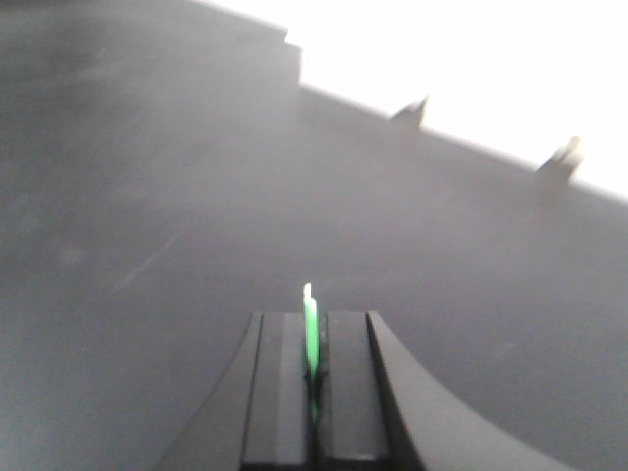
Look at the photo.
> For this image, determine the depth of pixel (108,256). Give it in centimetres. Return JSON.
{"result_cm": 29.7}
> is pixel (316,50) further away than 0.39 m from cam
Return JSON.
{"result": true}
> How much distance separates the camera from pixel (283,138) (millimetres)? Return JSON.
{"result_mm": 476}
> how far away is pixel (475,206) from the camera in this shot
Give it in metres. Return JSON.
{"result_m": 0.414}
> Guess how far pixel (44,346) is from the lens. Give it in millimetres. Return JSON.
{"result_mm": 237}
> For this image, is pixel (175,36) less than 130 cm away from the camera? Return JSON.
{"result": true}
